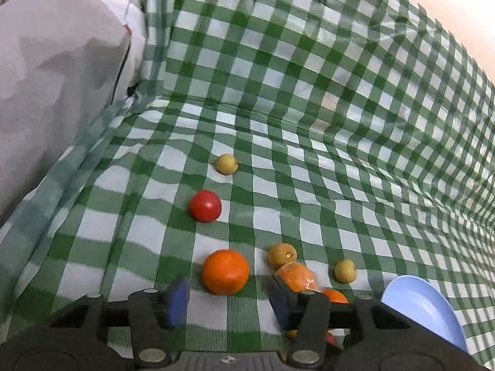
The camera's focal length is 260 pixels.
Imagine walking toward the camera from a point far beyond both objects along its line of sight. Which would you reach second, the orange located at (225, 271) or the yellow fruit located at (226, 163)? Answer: the orange
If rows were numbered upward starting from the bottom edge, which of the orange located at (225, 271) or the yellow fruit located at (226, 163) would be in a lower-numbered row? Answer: the orange
